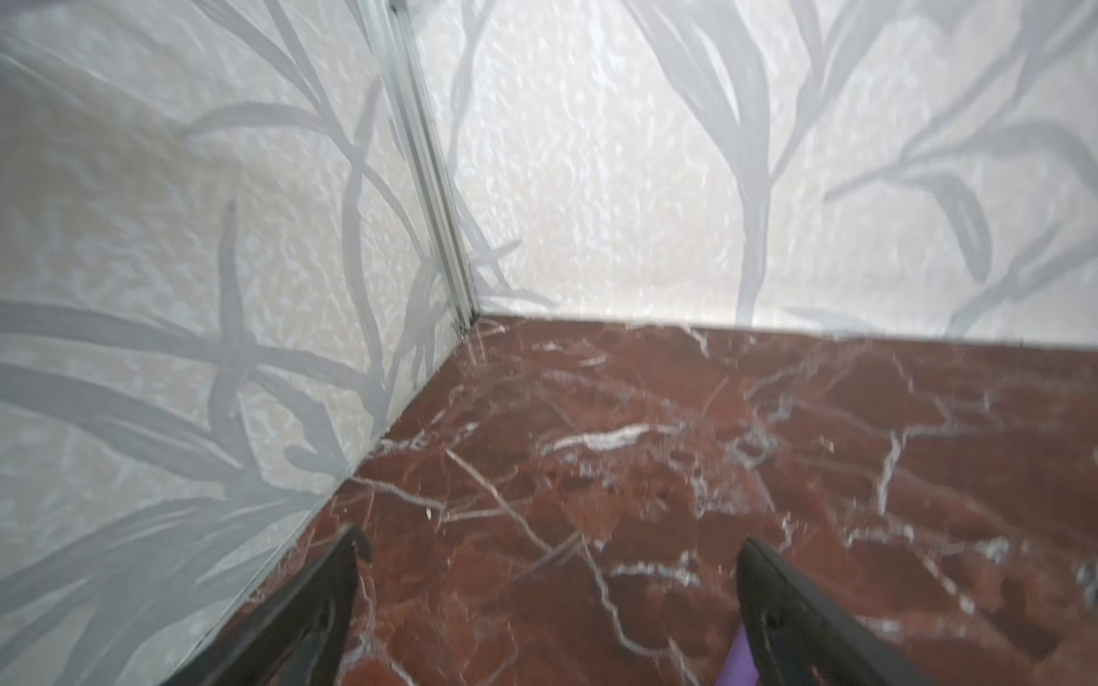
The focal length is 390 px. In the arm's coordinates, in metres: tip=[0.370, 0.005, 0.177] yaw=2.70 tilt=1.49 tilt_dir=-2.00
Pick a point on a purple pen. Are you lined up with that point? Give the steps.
Purple pen: at (739, 659)
Going straight down, the gripper lands: below the image
Error right in the image ≈ 0.084 m
Error up in the image ≈ 0.035 m
Image right, in the arm's axes = (cos(yaw), sin(yaw)) = (cos(2.70), sin(2.70)) = (-0.904, 0.427)
Image up, in the arm's axes = (-sin(yaw), cos(yaw)) = (-0.427, -0.904)
Move = error right · image right + error up · image up = 0.084 · (-0.904, 0.427) + 0.035 · (-0.427, -0.904) = (-0.091, 0.004) m
Goal = tip + move = (0.370, 0.005) + (-0.091, 0.004) = (0.279, 0.009) m
Distance to move = √((-0.091)² + 0.004²) = 0.091 m
Lined up (within 0.02 m)? 0.091 ≥ 0.02, so no
